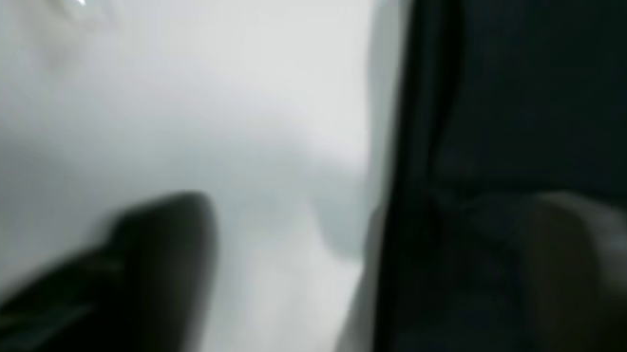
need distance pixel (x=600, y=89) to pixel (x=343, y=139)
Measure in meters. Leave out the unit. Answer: 0.089
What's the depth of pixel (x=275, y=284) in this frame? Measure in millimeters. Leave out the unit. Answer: 191
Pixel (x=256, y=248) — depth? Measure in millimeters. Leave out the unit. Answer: 193
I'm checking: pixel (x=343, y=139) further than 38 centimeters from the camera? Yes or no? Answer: No
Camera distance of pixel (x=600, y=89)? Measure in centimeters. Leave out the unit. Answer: 16.2
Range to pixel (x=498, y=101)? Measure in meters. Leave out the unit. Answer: 0.161
